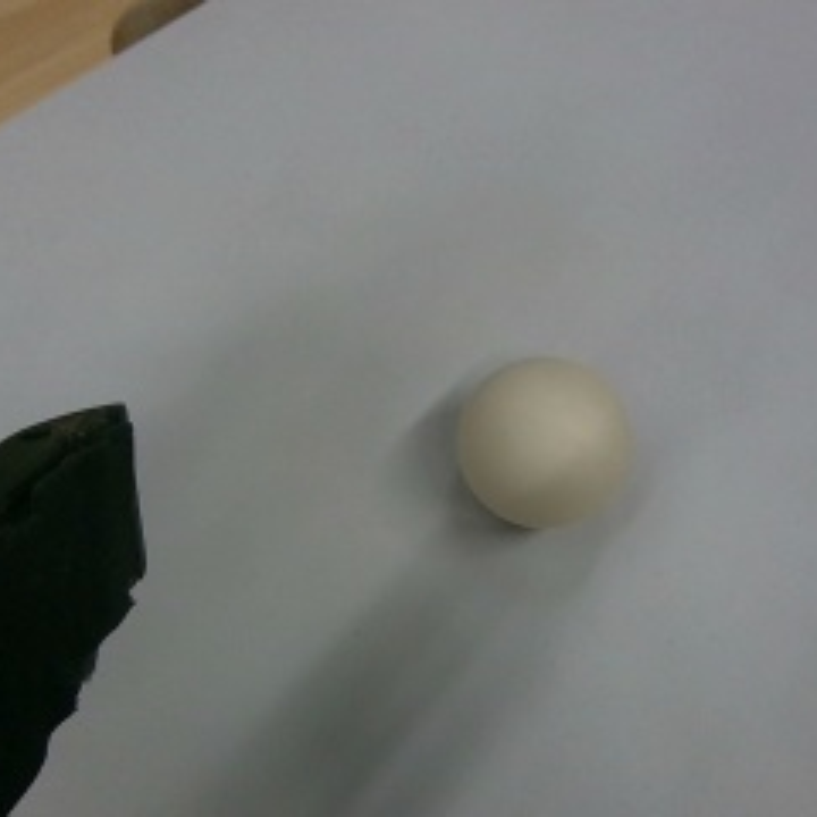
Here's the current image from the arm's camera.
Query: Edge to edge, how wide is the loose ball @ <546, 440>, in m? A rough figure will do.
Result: 0.04 meters
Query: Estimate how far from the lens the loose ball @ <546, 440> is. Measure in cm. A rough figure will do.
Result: 16 centimeters
